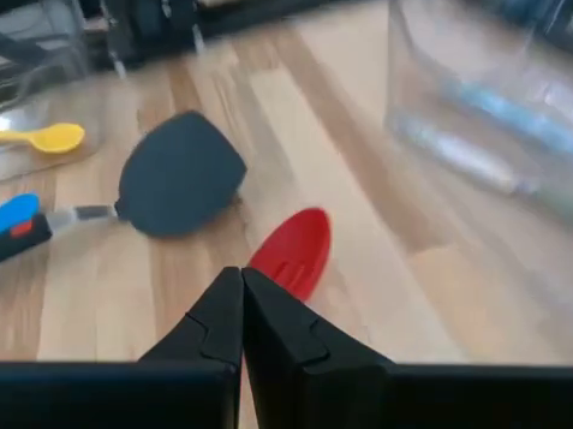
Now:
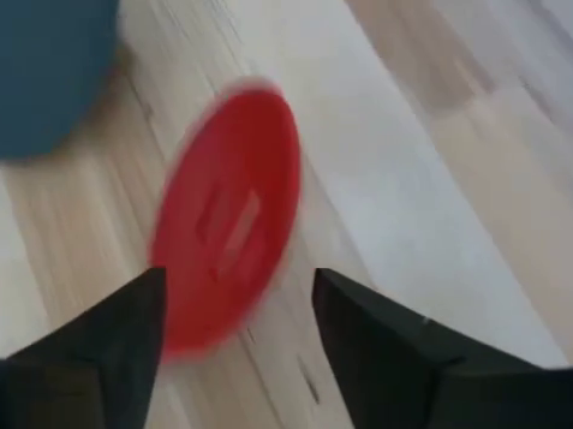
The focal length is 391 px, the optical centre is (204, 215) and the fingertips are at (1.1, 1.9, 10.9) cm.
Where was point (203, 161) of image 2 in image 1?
[278, 244]
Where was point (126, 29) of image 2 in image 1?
[240, 187]
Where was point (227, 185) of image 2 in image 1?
[289, 262]
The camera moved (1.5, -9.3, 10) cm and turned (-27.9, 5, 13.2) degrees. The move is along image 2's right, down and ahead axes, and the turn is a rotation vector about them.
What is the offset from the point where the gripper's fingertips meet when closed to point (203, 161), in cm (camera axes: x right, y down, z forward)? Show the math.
Match in image 1: (278, 244)
Lens distortion: small
With the camera's turn undone = (278, 244) rotated by (27.9, -5, -13.2) degrees = (230, 30)
Disparity in y = 30 - 161 = -131 px
Pixels from centre = 30 - 215 = -185 px
Depth = (focal length * move down - pixels from centre * move ahead) / disparity = (391 * (-9.3) - (-185) * 10) / (-131) = (-3636.3 - (-1850)) / (-131) = -1786.3 / (-131) = 13.6 cm
Right of the camera = (x - centre x) * depth / focal length = (203 - 204) * 13.6 / 391 = 0.0 cm
Down from the camera = (y - centre y) * depth / focal length = (161 - 215) * 13.6 / 391 = -1.9 cm
From the fingertips = (right, down, depth) - fingertips = (0.0, -1.9, 13.6) - (1.1, 1.9, 10.9) = (-1.1, -3.8, 2.7) cm
Between the fingers? no
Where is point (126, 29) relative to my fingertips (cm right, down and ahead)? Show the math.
Match in image 1: (240, 187)
Lens distortion: small
With the camera's turn undone = (240, 187) rotated by (27.9, -5, -13.2) degrees = (175, -32)
Disparity in y = -32 - 29 = -61 px
Pixels from centre = -32 - 215 = -247 px
Depth = (focal length * move down - pixels from centre * move ahead) / disparity = (391 * (-9.3) - (-247) * 10) / (-61) = (-3636.3 - (-2470)) / (-61) = -1166.3 / (-61) = 19.1 cm
Right of the camera = (x - centre x) * depth / focal length = (126 - 204) * 19.1 / 391 = -3.8 cm
Down from the camera = (y - centre y) * depth / focal length = (29 - 215) * 19.1 / 391 = -9.1 cm
From the fingertips = (right, down, depth) - fingertips = (-3.8, -9.1, 19.1) - (1.1, 1.9, 10.9) = (-4.9, -11.0, 8.2) cm
Between the fingers? no
